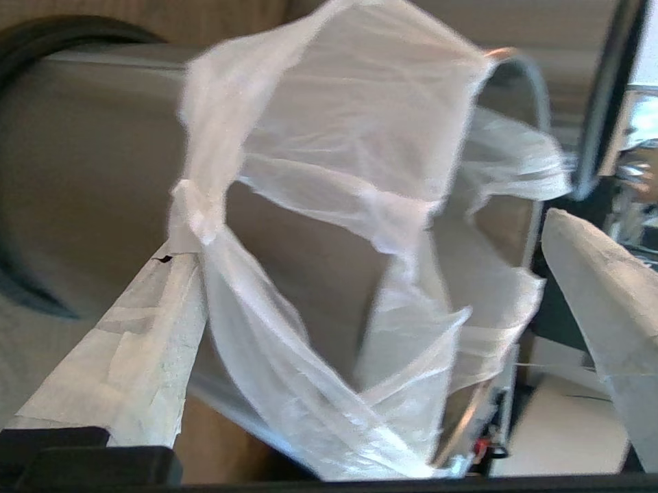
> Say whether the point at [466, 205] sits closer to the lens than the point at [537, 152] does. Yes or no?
No
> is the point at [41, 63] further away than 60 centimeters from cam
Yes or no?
No
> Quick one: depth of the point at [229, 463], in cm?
Looks like 58.4 centimeters.
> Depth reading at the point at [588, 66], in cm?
Roughly 33.6 centimeters.
